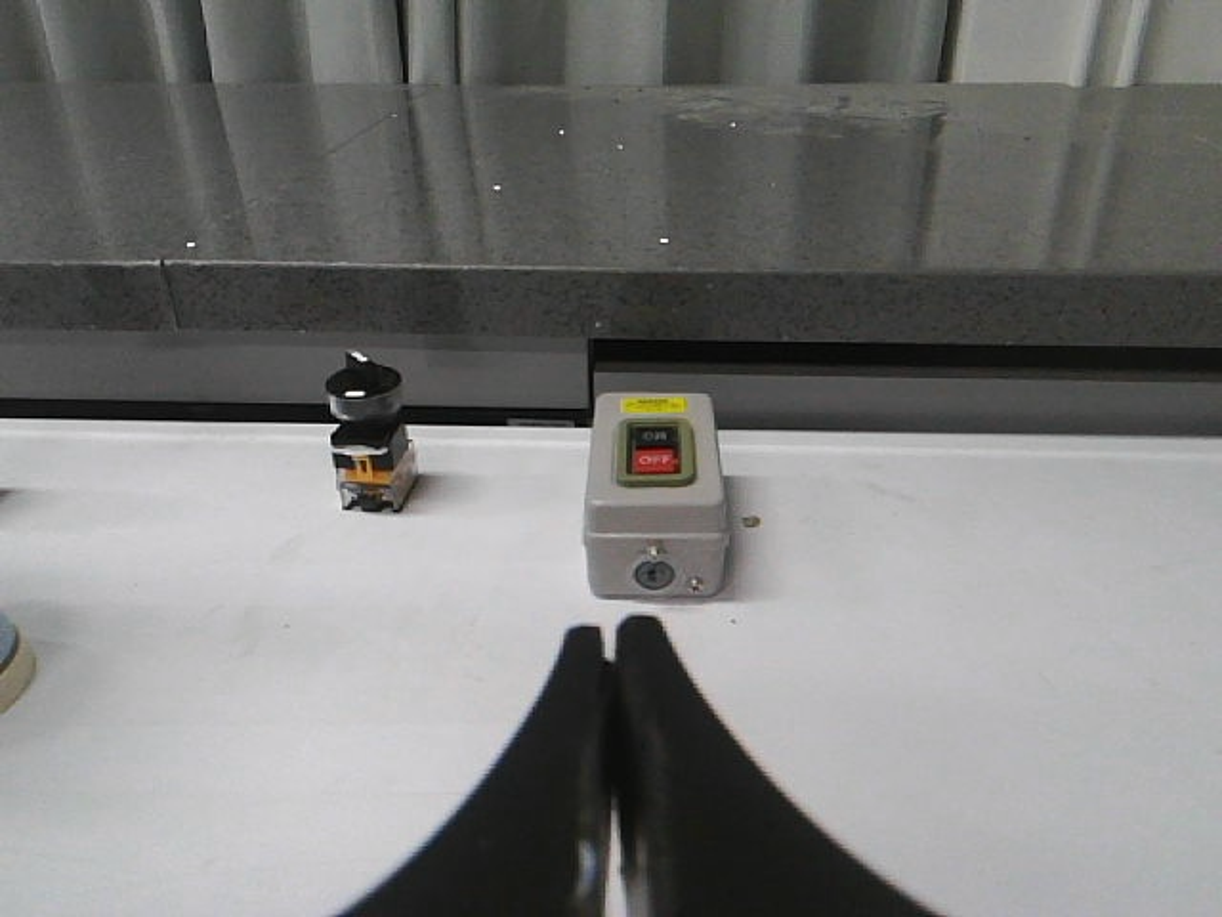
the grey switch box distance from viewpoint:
382 mm.
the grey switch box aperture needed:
55 mm.
